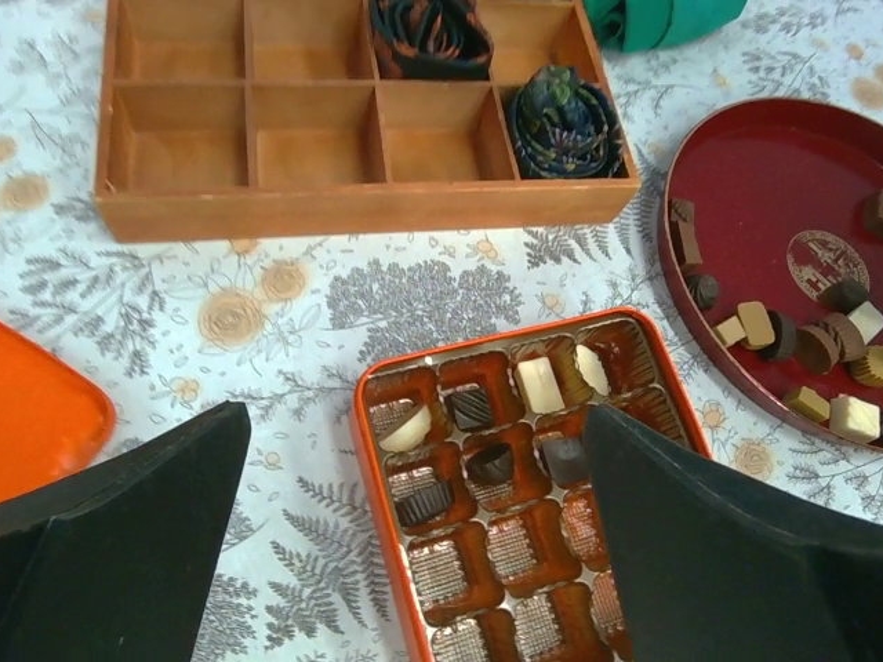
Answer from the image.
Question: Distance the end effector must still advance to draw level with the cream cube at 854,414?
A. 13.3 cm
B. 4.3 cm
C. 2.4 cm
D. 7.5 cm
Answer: A.

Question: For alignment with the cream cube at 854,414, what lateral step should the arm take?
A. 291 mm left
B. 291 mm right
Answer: B.

